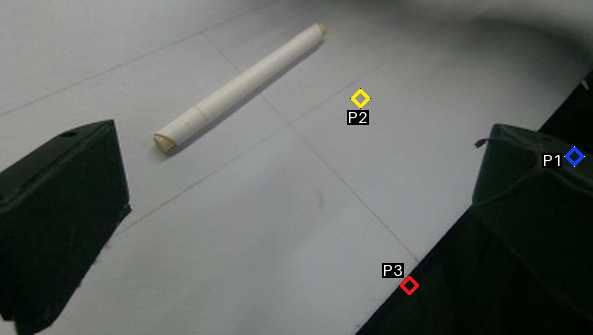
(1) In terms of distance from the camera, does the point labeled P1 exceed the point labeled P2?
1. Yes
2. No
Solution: 2
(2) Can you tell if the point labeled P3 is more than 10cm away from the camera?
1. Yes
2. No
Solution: 1
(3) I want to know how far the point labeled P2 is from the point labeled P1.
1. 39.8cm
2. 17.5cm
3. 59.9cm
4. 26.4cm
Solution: 2
